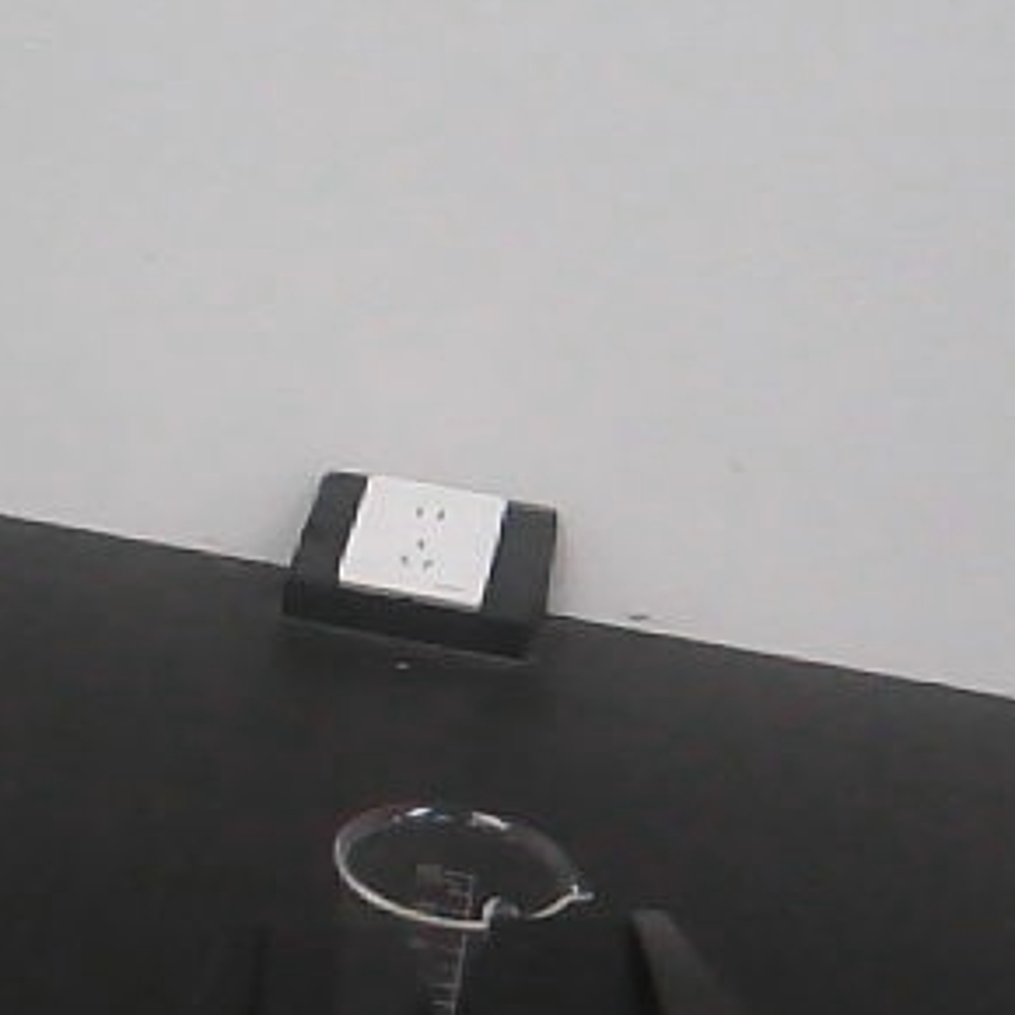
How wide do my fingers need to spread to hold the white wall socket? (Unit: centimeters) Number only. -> 8.3
